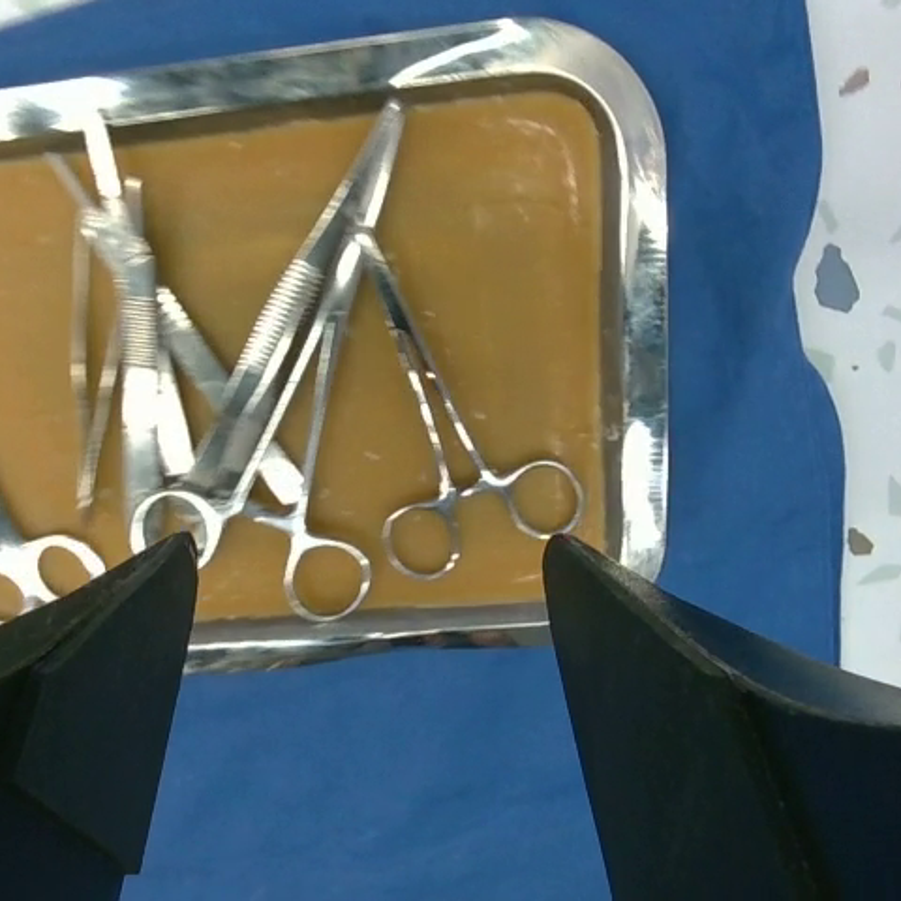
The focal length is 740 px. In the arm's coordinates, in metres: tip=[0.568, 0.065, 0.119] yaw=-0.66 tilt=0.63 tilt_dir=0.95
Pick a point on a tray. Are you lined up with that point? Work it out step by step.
Tray: pixel (633, 226)
Where the gripper would land, going straight down: (379, 449)
Gap right in the image ≈ 0.073 m
Gap up in the image ≈ 0.068 m
Image right, in the arm's axes = (cos(yaw), sin(yaw)) = (cos(-0.66), sin(-0.66)) = (0.790, -0.613)
Image up, in the arm's axes = (-sin(yaw), cos(yaw)) = (0.613, 0.790)
Move = gap right · image right + gap up · image up = 0.073 · (0.790, -0.613) + 0.068 · (0.613, 0.790) = (0.099, 0.009) m
New position = tip + move = (0.568, 0.065) + (0.099, 0.009) = (0.667, 0.074) m
Distance to move = √(0.099² + 0.009²) = 0.099 m
Lined up (within 0.02 m)? 0.099 ≥ 0.02, so no
